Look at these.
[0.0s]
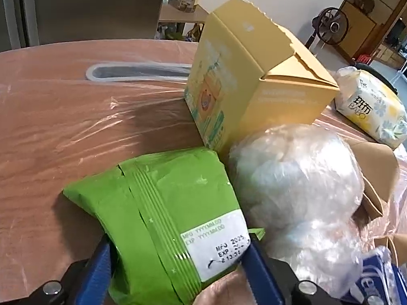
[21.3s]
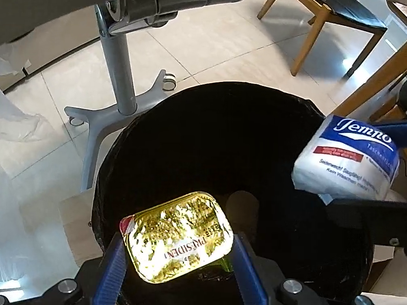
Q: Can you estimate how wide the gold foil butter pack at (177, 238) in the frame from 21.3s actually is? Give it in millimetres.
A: Roughly 35 mm.
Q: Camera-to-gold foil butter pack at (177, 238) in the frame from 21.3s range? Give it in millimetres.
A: Roughly 112 mm.
